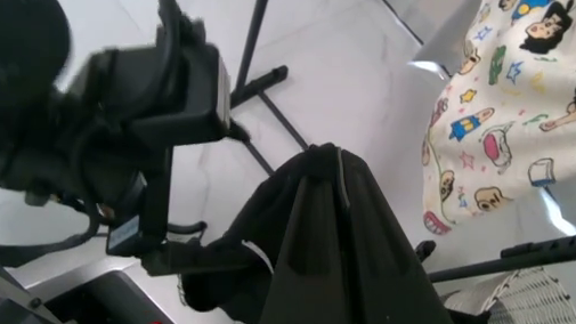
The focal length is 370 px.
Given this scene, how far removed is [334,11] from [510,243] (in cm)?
103.7

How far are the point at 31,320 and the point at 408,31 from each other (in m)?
1.46

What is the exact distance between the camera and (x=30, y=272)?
2.153 feet

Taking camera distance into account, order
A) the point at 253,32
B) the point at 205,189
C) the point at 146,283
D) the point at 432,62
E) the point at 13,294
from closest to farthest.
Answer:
the point at 13,294 < the point at 146,283 < the point at 253,32 < the point at 205,189 < the point at 432,62

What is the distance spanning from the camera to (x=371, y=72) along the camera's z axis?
52.43 inches

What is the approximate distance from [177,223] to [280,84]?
21.41 inches

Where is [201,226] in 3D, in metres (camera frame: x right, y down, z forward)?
(-0.218, 0.164, 0.940)

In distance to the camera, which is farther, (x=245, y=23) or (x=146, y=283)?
(x=245, y=23)

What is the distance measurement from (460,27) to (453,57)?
12.9cm

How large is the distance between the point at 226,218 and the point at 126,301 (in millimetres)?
378

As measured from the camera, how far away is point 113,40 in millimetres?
1097

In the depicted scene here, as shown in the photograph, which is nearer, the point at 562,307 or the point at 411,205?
the point at 562,307

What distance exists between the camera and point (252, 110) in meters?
1.15

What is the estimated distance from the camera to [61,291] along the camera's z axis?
24.67 inches

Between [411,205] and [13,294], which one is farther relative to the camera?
[411,205]

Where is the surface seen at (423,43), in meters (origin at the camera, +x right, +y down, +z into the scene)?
(0.527, -0.457, 1.421)

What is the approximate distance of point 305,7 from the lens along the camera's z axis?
4.456ft

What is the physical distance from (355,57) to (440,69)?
355 millimetres

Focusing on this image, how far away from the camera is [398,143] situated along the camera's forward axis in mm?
1252

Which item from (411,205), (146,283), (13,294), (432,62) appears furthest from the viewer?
(432,62)

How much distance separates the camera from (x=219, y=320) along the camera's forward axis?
0.68 m

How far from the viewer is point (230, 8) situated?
4.149 feet

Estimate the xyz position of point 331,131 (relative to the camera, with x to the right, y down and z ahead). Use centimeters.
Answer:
(14.1, -9.6, 119.6)
